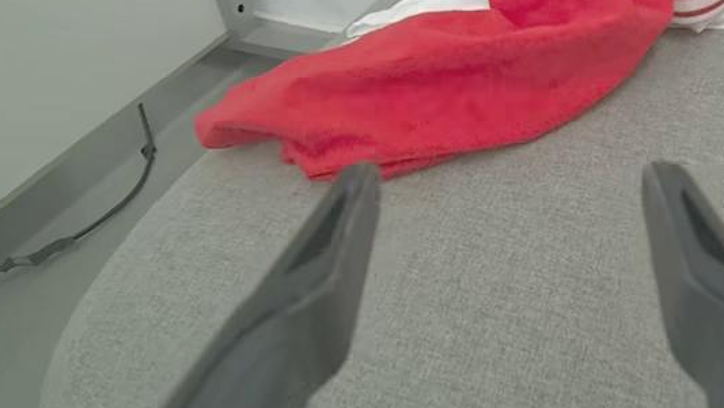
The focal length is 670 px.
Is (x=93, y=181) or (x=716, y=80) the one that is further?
(x=93, y=181)

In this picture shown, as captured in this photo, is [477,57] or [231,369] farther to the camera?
[477,57]

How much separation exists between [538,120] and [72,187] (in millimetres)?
713

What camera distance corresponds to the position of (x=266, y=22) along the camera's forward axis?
3.100ft

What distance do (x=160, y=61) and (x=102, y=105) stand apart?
0.090 meters

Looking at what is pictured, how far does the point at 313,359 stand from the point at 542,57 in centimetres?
22.3

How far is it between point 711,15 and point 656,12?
0.052 metres

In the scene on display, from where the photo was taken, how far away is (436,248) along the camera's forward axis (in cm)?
27.2

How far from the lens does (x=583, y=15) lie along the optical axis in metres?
0.286

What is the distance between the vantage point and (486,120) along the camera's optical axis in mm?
289

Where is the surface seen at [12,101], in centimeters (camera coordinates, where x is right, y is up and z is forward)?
(-34.4, 10.6, 72.8)

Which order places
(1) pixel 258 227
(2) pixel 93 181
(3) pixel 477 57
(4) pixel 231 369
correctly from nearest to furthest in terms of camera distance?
(4) pixel 231 369
(3) pixel 477 57
(1) pixel 258 227
(2) pixel 93 181

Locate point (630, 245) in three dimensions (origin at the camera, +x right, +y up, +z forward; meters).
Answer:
(0.103, -0.017, 0.247)

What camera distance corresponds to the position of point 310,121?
0.300 m

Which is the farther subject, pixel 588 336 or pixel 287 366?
pixel 588 336

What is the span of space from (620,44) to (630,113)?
3.5 cm

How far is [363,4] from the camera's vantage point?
85.9 centimetres

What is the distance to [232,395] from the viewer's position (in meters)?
0.072

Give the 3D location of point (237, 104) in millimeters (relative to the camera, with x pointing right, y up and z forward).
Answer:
(-58, 48, 325)

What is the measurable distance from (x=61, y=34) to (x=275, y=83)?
20.72 inches

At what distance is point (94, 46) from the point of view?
77.9 cm

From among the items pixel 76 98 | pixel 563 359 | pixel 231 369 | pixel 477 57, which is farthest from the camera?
pixel 76 98

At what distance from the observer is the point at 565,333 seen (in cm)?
23.6
